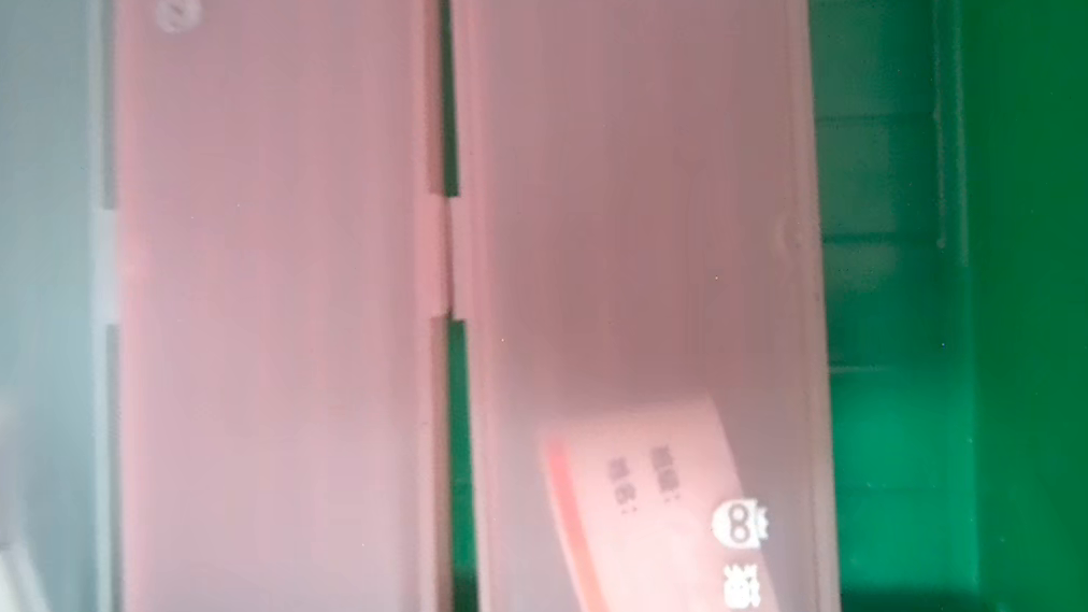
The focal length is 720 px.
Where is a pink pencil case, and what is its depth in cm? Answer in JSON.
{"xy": [632, 189], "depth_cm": 14.7}
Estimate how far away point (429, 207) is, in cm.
15.5
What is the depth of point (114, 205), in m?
0.16
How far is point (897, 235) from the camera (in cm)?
15.9
